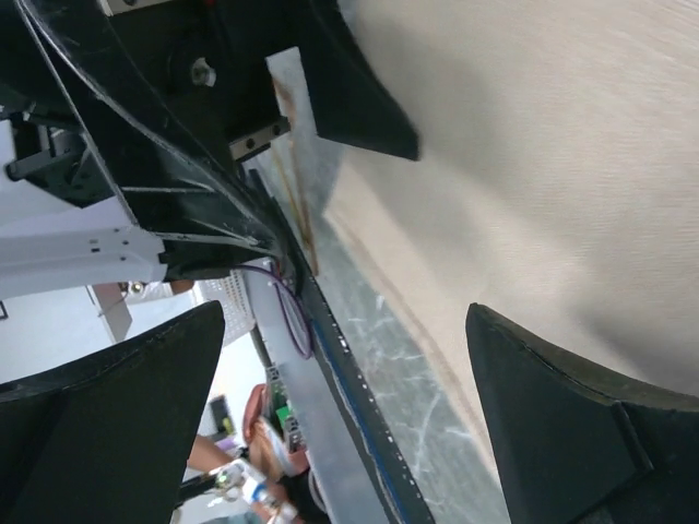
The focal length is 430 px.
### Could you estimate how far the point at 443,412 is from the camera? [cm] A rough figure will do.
27

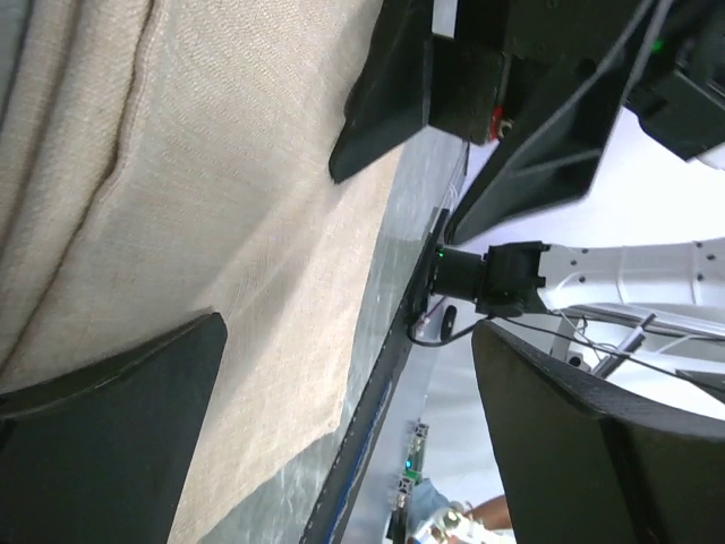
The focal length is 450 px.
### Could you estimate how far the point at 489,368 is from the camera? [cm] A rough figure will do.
13

